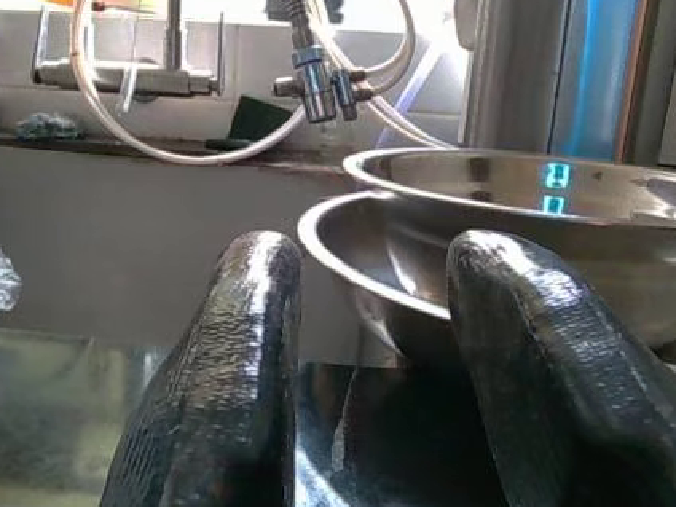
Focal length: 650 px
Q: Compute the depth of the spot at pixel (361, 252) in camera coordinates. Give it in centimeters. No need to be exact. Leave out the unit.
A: 23
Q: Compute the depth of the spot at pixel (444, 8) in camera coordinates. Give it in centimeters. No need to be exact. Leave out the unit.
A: 59
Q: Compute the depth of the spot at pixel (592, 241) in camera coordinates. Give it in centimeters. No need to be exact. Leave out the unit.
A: 17
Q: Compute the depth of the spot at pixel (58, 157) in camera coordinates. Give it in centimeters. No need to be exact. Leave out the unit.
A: 61
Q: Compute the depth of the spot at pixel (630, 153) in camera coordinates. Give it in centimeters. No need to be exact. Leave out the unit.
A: 36
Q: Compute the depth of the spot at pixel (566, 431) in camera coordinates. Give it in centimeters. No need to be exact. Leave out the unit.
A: 6
